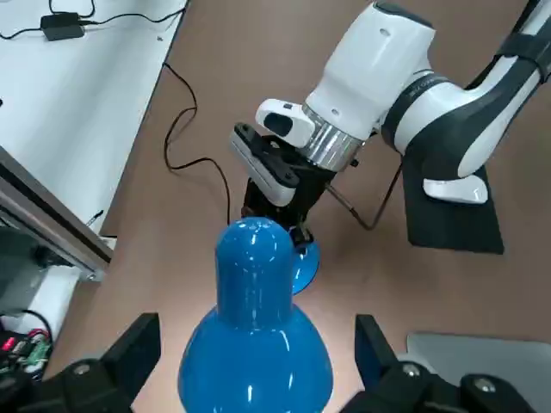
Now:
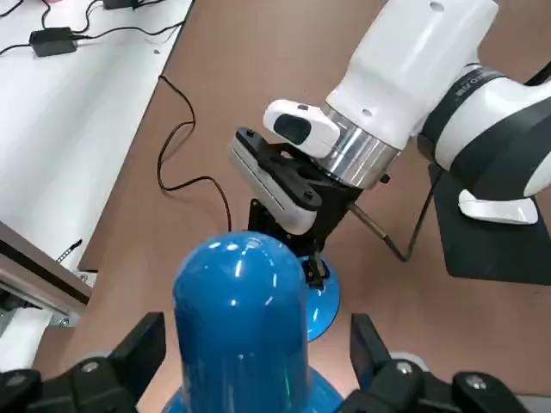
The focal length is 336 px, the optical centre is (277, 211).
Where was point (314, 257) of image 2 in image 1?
[299, 226]
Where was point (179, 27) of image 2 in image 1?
[180, 14]
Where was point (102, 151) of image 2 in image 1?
[113, 132]
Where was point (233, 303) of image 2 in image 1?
[235, 240]
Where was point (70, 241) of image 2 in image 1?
[93, 211]
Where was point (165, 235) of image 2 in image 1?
[173, 207]
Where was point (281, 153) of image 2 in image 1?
[271, 143]
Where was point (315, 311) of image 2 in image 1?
[298, 271]
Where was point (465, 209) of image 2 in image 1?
[427, 190]
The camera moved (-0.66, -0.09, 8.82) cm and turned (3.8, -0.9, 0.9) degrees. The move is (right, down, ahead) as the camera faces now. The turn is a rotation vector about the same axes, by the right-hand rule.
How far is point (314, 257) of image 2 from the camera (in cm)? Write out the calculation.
Match in image 1: (299, 226)
Lens distortion: small
With the camera's turn undone = (299, 226) rotated by (-3.8, 0.9, -0.9) degrees = (305, 248)
Disparity in x = 305 - 314 = -9 px, too small to triangulate
Depth ≈ 35.9 cm
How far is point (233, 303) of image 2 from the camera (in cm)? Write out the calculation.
Match in image 1: (235, 240)
Lens distortion: small
With the camera's turn undone = (235, 240) rotated by (-3.8, 0.9, -0.9) degrees = (241, 263)
Disparity in y = 263 - 303 = -40 px
Pixels from centre = 263 - 211 = 52 px
Depth = (focal length * move down - pixels from centre * move ahead) / disparity = (336 * (-0.09) - 52 * 8.82) / (-40) = (-30.24 - 458.64) / (-40) = -488.88 / (-40) = 12.2 cm
